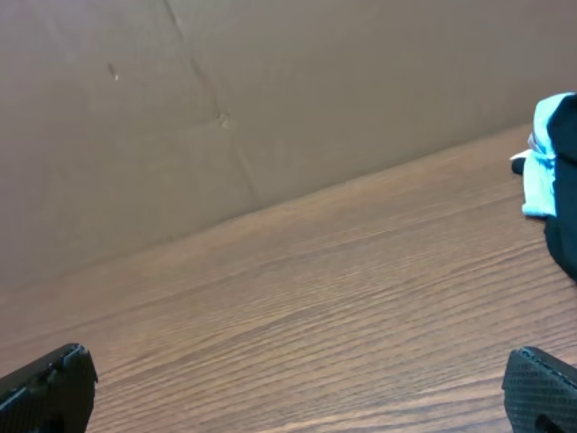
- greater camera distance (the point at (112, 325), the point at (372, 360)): point at (112, 325)
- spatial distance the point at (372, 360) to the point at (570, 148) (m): 0.294
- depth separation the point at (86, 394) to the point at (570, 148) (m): 0.331
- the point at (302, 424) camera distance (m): 0.305
